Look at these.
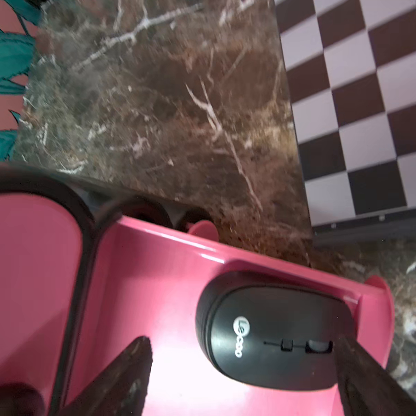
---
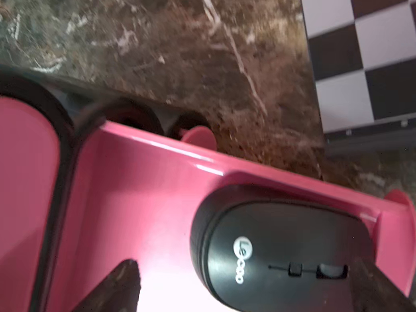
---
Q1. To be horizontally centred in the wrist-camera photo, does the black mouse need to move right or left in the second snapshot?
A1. left

